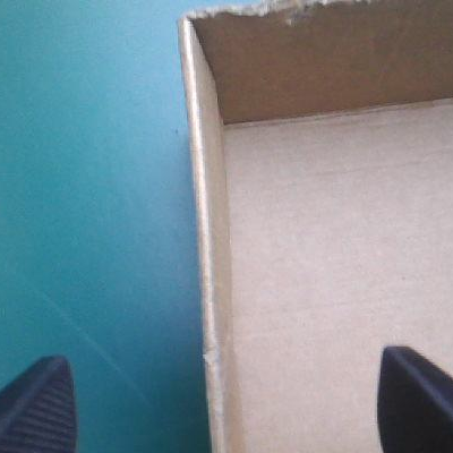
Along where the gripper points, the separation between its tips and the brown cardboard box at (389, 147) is 6.8 inches.
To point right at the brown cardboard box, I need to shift 3.3 inches to the right and 0.7 inches up.
